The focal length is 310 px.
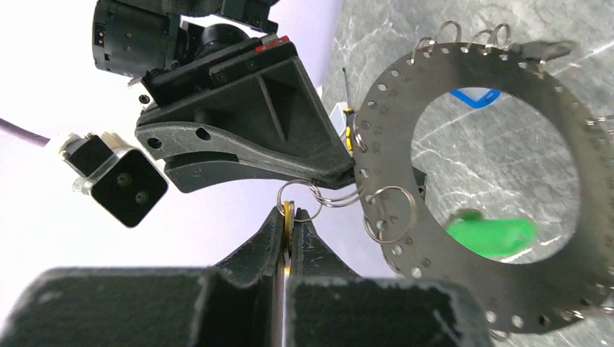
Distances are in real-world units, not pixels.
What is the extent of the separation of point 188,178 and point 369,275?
1.964ft

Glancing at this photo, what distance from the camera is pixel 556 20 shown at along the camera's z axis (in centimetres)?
28.7

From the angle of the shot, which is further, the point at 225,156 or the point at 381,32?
the point at 381,32

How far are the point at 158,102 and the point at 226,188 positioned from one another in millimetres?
593

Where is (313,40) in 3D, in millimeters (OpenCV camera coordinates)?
(20, -356, 824)

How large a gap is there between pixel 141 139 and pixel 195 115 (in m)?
0.034

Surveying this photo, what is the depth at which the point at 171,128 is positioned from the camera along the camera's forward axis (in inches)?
6.54

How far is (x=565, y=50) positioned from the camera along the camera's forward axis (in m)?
0.284

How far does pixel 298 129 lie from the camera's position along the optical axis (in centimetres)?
15.3

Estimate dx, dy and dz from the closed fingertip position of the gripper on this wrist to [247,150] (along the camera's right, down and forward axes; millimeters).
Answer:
(-23, -30, 4)

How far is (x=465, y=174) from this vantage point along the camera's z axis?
0.436m

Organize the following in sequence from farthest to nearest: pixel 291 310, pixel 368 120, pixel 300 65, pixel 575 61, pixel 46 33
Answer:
pixel 46 33 → pixel 575 61 → pixel 300 65 → pixel 368 120 → pixel 291 310

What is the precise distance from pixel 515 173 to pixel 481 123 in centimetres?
7.4

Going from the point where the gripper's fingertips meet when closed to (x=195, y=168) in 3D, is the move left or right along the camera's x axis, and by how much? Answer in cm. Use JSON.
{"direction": "left", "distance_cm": 6.0}

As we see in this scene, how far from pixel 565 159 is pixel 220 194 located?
64.4 cm

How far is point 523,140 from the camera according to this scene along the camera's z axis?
1.118ft

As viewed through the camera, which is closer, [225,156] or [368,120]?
[368,120]

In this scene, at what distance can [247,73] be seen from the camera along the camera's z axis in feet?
0.574

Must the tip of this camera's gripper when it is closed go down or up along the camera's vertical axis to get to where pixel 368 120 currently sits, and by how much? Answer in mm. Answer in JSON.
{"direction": "up", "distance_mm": 43}

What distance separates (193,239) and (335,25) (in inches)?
24.91

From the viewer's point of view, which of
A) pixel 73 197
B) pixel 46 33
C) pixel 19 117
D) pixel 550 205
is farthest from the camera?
pixel 19 117

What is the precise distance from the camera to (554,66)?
29.6cm

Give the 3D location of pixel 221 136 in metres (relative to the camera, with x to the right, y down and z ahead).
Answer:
(-0.043, -0.019, 0.158)

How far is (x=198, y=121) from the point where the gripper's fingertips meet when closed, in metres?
0.072

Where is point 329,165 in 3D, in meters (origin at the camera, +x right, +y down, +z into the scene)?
(0.010, -0.004, 0.133)

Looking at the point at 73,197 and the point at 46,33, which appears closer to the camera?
the point at 46,33

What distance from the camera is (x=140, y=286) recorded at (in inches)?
1.30
